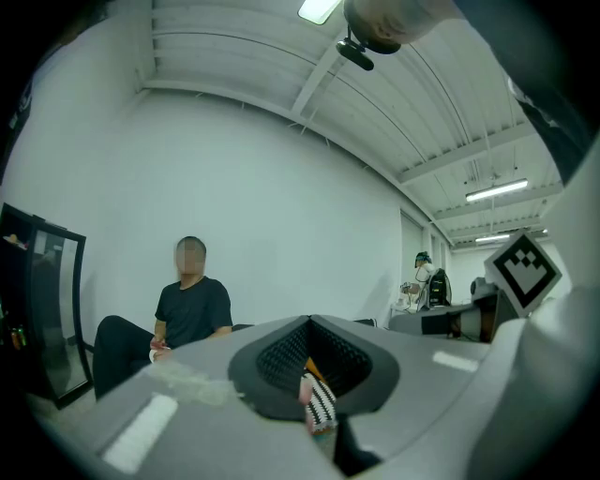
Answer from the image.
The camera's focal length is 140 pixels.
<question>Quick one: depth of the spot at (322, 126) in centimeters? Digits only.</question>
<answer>143.0</answer>
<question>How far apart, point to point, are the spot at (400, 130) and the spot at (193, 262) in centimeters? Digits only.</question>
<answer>244.8</answer>
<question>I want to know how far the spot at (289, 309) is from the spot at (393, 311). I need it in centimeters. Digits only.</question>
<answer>153.6</answer>
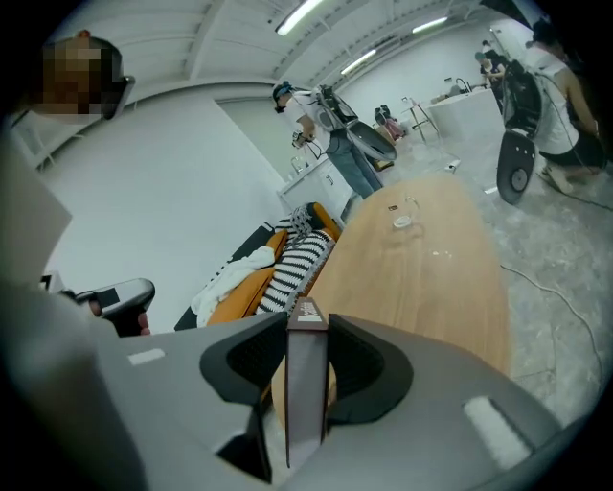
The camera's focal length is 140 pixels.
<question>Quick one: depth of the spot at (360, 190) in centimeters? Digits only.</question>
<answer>125.1</answer>
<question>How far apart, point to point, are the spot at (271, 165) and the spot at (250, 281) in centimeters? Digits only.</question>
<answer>150.1</answer>
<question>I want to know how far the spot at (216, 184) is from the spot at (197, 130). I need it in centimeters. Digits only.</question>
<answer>72.0</answer>
